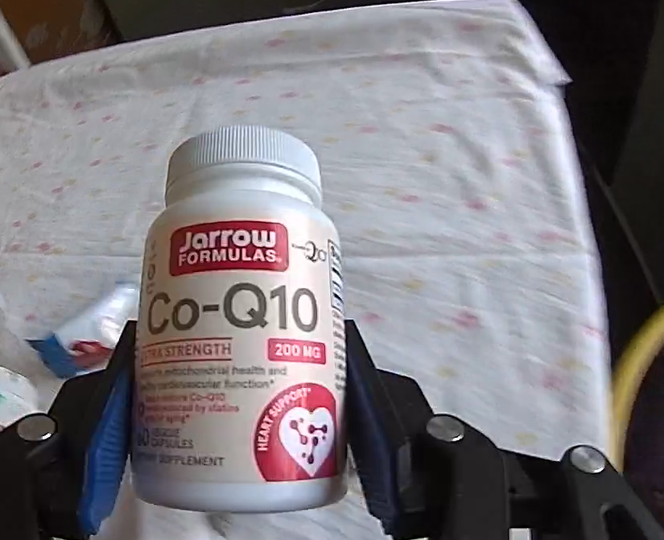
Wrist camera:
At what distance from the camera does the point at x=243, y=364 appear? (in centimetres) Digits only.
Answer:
8.8
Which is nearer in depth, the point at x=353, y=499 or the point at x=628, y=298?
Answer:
point at x=353, y=499
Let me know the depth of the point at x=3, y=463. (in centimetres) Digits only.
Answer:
6.2
